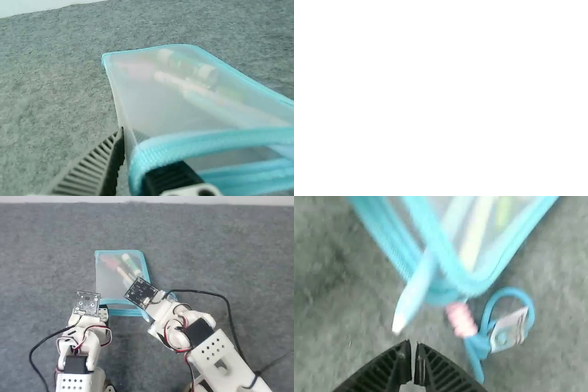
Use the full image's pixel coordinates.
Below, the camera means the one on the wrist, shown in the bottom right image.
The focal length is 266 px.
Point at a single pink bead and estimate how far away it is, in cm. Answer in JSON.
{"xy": [459, 319], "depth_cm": 21.5}
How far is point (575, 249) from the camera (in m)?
0.242
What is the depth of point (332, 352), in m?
0.205
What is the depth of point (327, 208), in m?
0.208
